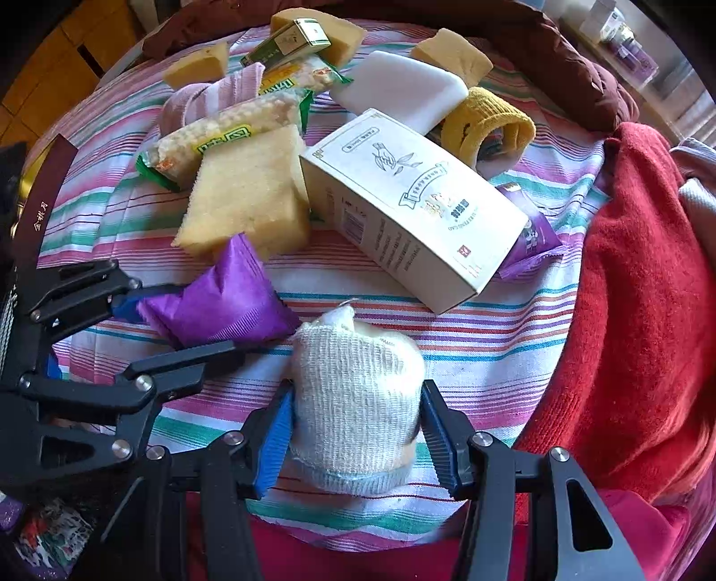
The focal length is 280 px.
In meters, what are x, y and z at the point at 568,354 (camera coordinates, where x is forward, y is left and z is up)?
(0.119, -0.118, -0.023)

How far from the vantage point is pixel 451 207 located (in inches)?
4.01

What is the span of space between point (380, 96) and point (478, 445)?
183 mm

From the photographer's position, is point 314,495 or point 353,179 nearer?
point 353,179

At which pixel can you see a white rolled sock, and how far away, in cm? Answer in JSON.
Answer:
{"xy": [358, 393], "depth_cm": 9.7}

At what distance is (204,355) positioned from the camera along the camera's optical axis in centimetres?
10.1

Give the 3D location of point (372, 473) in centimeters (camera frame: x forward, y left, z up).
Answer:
(9.3, -0.6, -6.1)

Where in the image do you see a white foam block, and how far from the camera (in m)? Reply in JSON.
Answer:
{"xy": [398, 90], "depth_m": 0.121}

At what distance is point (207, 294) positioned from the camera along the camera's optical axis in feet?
0.347

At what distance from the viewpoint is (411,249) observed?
109mm

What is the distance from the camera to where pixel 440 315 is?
0.143 meters

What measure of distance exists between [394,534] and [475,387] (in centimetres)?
9.7

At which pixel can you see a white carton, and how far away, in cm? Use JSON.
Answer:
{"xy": [412, 206], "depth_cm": 10.2}

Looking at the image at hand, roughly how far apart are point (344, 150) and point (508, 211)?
0.253ft

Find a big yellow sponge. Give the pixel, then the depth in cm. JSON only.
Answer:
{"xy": [251, 201], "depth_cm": 11.3}

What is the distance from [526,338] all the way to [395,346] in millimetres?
81

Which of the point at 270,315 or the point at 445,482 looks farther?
the point at 270,315

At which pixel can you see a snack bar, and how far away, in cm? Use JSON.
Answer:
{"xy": [233, 130], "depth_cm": 11.4}

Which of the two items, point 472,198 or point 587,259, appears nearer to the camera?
point 472,198

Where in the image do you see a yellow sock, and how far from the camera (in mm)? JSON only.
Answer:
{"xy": [487, 125], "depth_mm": 109}

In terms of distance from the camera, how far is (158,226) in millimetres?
150

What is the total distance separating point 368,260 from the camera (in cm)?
14.8

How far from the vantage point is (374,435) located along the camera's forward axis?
95 mm
